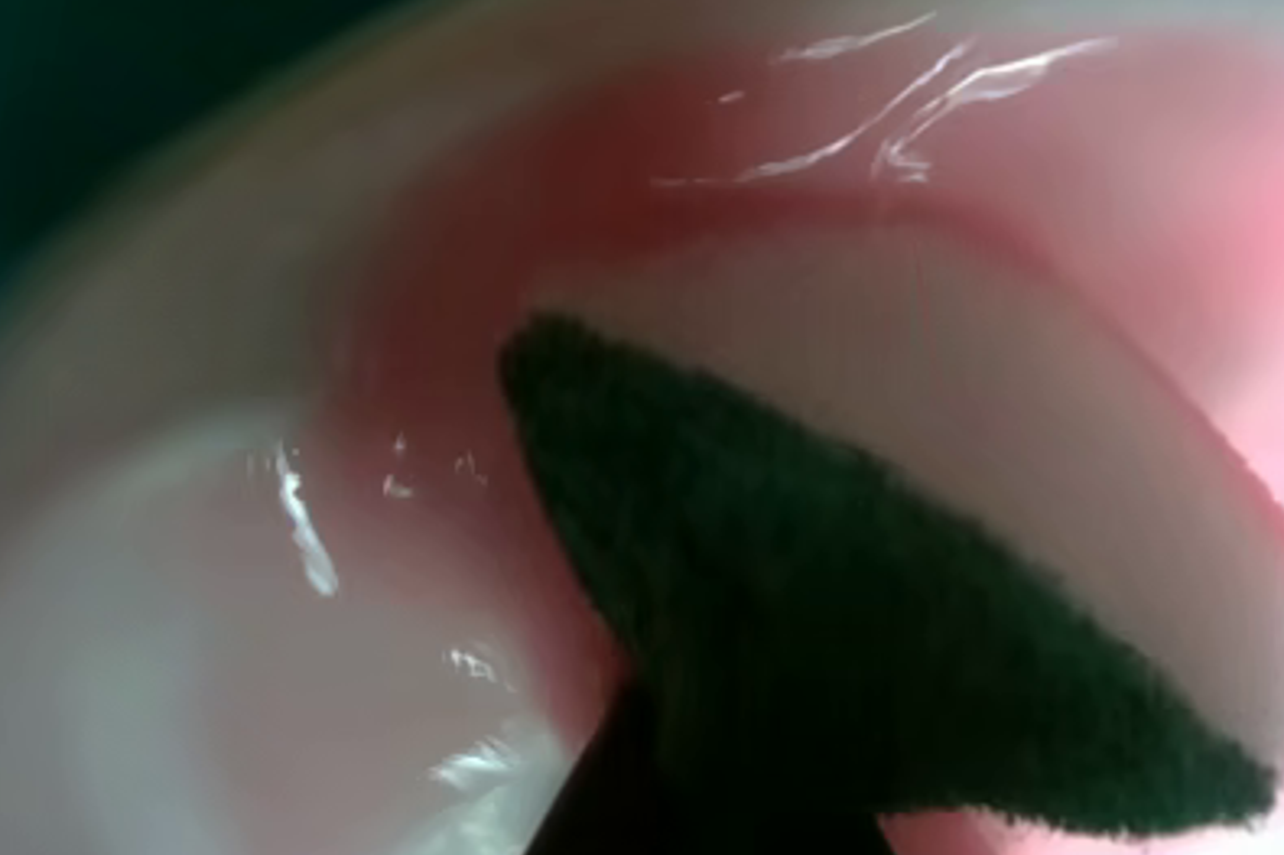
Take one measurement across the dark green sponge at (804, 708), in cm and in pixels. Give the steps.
True size ≈ 2.7 cm
Edges: (734, 820), (934, 504)
Size in pixels = sqrt((934 - 734)^2 + (820 - 504)^2) = 374 px
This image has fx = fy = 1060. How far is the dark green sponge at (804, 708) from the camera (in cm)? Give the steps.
Distance = focal length * true size / size in pixels = 1060 * 2.7 / 374 = 7.7 cm
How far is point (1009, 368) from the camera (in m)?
0.079
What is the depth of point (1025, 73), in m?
0.073
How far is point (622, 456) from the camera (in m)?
0.081
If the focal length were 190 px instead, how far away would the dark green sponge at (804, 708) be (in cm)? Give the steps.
Distance = focal length * true size / size in pixels = 190 * 2.7 / 374 = 1.4 cm
